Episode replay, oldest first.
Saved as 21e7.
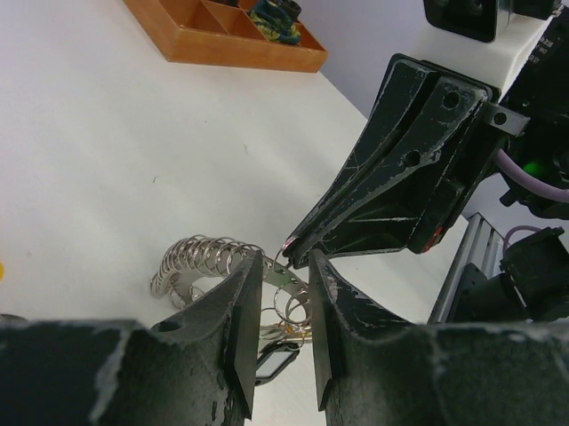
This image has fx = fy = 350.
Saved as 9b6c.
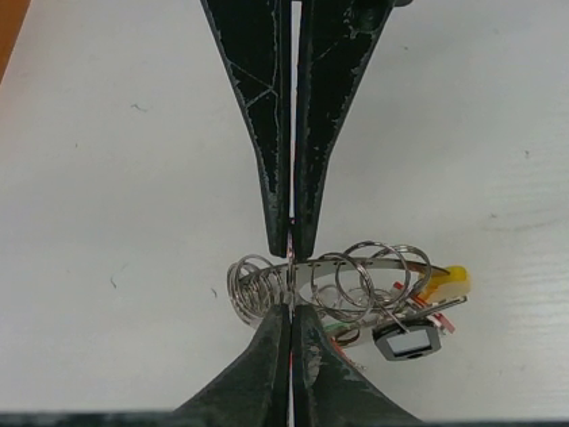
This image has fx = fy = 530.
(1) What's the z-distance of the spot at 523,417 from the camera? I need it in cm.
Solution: Roughly 23.5 cm.
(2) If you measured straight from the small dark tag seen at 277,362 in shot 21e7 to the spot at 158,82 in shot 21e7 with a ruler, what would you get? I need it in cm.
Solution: Roughly 36.4 cm.
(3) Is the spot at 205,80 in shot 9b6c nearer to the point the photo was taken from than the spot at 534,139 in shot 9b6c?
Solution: No.
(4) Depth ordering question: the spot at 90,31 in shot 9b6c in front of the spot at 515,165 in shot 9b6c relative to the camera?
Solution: No.
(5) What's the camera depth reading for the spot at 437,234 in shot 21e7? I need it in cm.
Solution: Roughly 20.7 cm.
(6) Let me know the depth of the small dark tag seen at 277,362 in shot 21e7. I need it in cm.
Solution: Roughly 19.3 cm.
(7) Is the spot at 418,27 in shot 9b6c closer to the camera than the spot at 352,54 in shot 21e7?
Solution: Yes.
